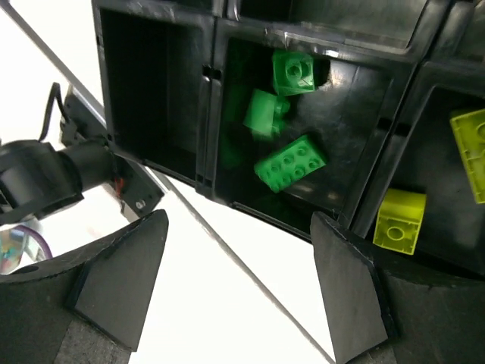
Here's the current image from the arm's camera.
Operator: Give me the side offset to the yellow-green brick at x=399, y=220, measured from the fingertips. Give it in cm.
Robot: 12.5 cm to the right
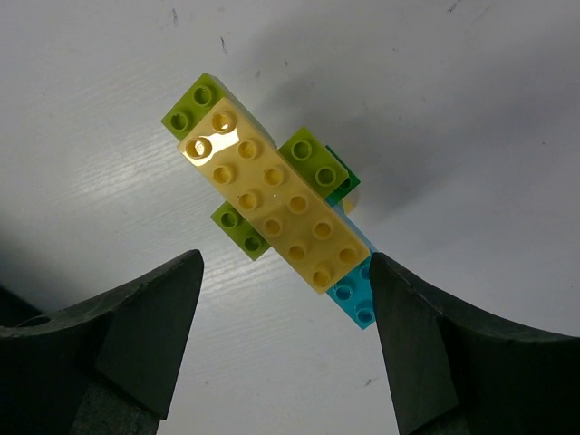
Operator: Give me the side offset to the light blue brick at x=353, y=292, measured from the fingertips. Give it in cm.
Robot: 3.3 cm to the right
